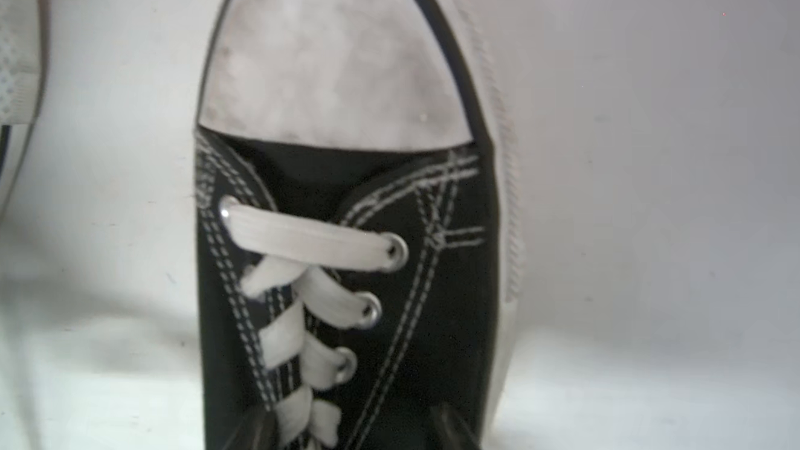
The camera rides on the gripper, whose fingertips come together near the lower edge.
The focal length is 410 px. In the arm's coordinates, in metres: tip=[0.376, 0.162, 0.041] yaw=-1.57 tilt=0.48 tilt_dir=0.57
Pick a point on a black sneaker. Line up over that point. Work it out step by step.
Black sneaker: at (360, 240)
Going straight down, the gripper lands at: (347, 428)
Gap right in the image ≈ 0.003 m
Gap up in the image ≈ 0.042 m
Image right, in the arm's axes = (cos(yaw), sin(yaw)) = (cos(-1.57), sin(-1.57)) = (0.001, -1.000)
Image up, in the arm's axes = (-sin(yaw), cos(yaw)) = (1.000, 0.001)
Move = gap right × image right + gap up × image up = 0.003 × (0.001, -1.000) + 0.042 × (1.000, 0.001) = (0.042, -0.003) m
New position = tip + move = (0.376, 0.162) + (0.042, -0.003) = (0.418, 0.159) m
Length of the move = √(0.042² + (-0.003)²) = 0.042 m
Lined up already (within 0.02 m)? 0.042 ≥ 0.02, so no
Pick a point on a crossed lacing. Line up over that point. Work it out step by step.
Crossed lacing: at (300, 246)
Going straight down, the gripper lands at: (347, 428)
Gap right in the image ≈ -0.010 m
Gap up in the image ≈ 0.040 m
Image right, in the arm's axes = (cos(yaw), sin(yaw)) = (cos(-1.57), sin(-1.57)) = (0.001, -1.000)
Image up, in the arm's axes = (-sin(yaw), cos(yaw)) = (1.000, 0.001)
Move = gap right × image right + gap up × image up = -0.010 × (0.001, -1.000) + 0.040 × (1.000, 0.001) = (0.040, 0.010) m
New position = tip + move = (0.376, 0.162) + (0.040, 0.010) = (0.416, 0.172) m
Length of the move = √(0.040² + 0.010²) = 0.041 m
Lined up already (within 0.02 m)? 0.041 ≥ 0.02, so no
